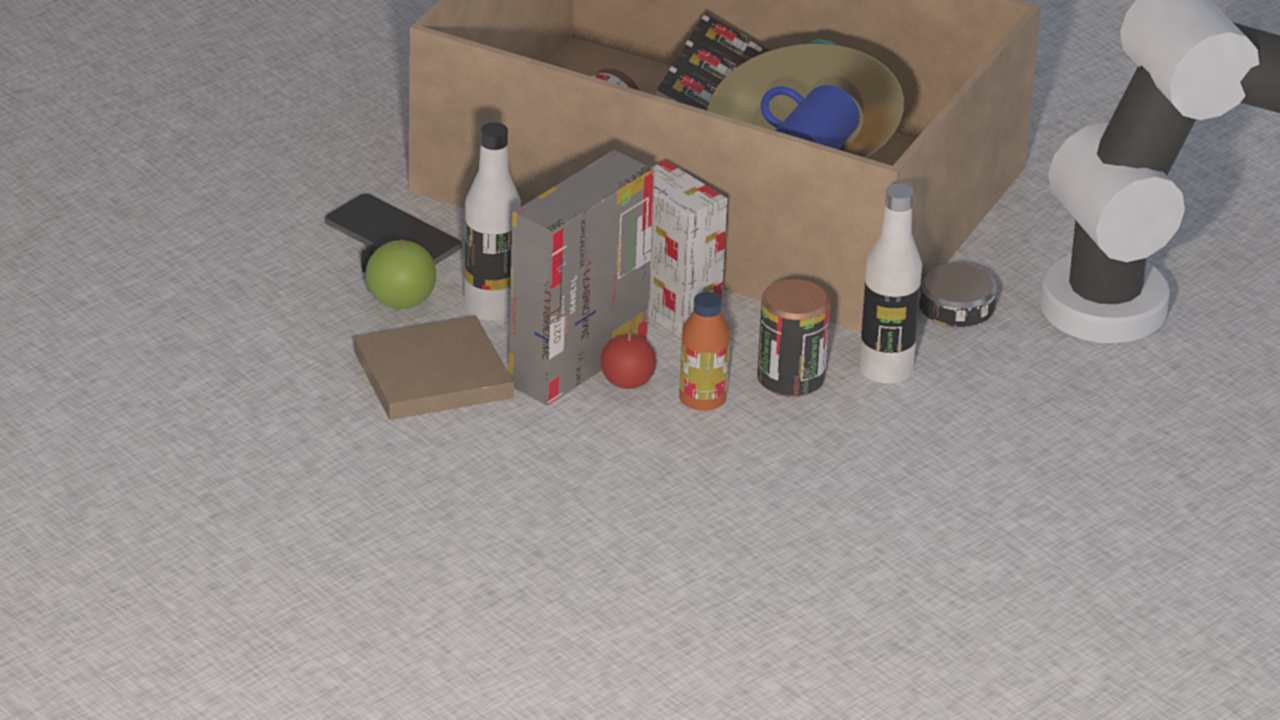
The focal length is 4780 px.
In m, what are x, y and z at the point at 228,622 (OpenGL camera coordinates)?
(-0.416, -0.266, -4.835)

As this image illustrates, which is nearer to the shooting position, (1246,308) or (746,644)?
(746,644)

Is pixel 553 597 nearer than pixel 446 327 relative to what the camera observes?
Yes

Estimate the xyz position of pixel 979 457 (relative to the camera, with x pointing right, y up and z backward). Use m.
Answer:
(0.363, -0.104, -5.109)

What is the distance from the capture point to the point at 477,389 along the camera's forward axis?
5144 mm

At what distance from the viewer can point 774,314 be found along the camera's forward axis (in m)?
5.130

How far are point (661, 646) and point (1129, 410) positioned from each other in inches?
26.27

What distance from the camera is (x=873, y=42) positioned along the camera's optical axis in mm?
5575

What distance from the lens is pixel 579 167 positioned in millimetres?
5357

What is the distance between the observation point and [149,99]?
5635 mm

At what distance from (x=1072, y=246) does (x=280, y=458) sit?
0.920 meters

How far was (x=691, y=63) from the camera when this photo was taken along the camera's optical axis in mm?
5512

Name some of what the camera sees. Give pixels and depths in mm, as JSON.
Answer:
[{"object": "phone", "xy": [389, 226], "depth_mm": 5418}]

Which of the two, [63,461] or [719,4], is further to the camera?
[719,4]

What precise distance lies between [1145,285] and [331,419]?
0.927 m

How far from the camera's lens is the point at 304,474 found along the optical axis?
5.043m

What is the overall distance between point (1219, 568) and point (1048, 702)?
29.8 centimetres

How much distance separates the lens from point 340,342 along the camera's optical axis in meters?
5.243
